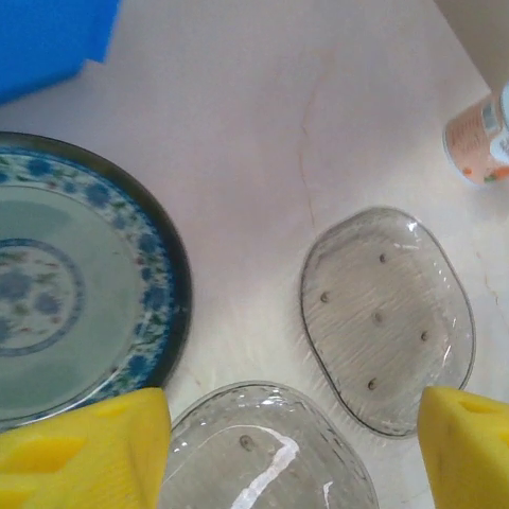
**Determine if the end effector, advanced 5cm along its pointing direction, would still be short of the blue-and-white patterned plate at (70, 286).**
Yes.

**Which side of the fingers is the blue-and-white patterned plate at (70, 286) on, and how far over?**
From here, 10.6cm left.

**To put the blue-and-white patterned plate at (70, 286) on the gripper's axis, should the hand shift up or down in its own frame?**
The gripper should go down.

